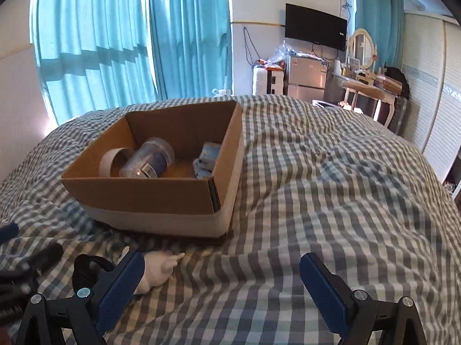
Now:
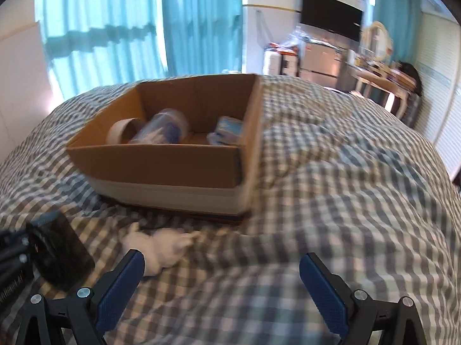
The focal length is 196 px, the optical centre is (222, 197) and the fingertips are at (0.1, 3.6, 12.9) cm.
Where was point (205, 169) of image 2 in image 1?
[184, 200]
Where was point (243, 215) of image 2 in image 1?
[223, 237]
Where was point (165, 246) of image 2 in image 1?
[155, 267]
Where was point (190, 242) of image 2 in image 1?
[176, 263]
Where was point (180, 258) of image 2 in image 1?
[168, 277]
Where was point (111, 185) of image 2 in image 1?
[104, 212]
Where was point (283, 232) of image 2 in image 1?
[260, 251]
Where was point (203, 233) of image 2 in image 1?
[189, 254]
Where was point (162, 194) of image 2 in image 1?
[150, 221]
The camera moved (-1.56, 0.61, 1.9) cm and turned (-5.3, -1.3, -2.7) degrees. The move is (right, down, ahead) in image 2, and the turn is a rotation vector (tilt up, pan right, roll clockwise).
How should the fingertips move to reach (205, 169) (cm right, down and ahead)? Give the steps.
In image 1: (184, 200)
Lens distortion: small
Corrected for the turn = (184, 200) rotated by (5.3, 1.3, 2.7) degrees = (189, 180)
Parallax in x = 189 - 205 = -16 px
Pixels from centre = 189 - 222 = -33 px
Depth = (focal length · move right - pixels from centre · move ahead) / parallax = (196 · (-1.56) - (-33) · 1.9) / (-16) = (-305.76 - (-62.7)) / (-16) = -243.06 / (-16) = 15.2 cm
Right of the camera = (x - centre x) · depth / focal length = (205 - 222) · 15.2 / 196 = -1.3 cm
Down from the camera = (y - centre y) · depth / focal length = (169 - 197) · 15.2 / 196 = -2.2 cm
Offset = (right, down, depth) - fingertips = (-1.3, -2.2, 15.2) - (0.1, 3.6, 12.9) = (-1.4, -5.8, 2.3) cm
Is that point where the fingertips would close? no
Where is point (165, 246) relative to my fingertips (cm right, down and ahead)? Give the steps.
In image 1: (155, 267)
Lens distortion: small
Corrected for the turn = (155, 267) rotated by (5.3, 1.3, 2.7) degrees = (159, 244)
Parallax in x = 159 - 165 = -6 px, too small to triangulate
Depth ≈ 17.4 cm
Right of the camera ≈ -5.4 cm
Down from the camera ≈ 4.6 cm
Offset = (right, down, depth) - fingertips = (-5.4, 4.6, 17.4) - (0.1, 3.6, 12.9) = (-5.5, 1.0, 4.5) cm
Is that point where the fingertips would close? no
